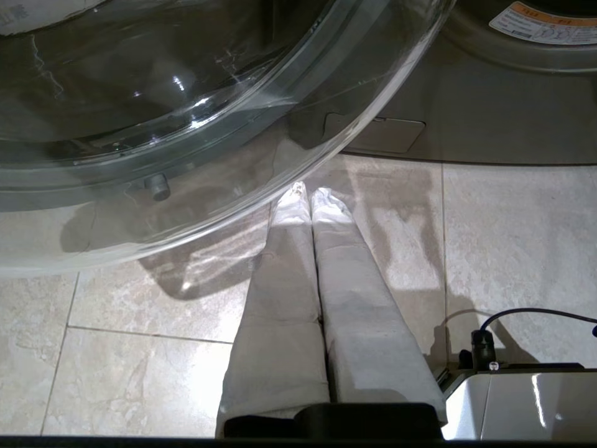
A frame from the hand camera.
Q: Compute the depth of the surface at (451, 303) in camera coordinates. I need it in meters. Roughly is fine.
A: 0.76 meters
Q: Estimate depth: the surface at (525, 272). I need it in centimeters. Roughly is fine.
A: 79 centimeters
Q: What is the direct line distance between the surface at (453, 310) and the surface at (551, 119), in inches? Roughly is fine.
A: 14 inches
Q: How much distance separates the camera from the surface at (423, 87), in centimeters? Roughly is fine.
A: 62 centimeters
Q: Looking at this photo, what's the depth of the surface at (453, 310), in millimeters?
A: 757 millimeters
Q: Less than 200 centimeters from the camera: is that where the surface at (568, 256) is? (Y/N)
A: Y
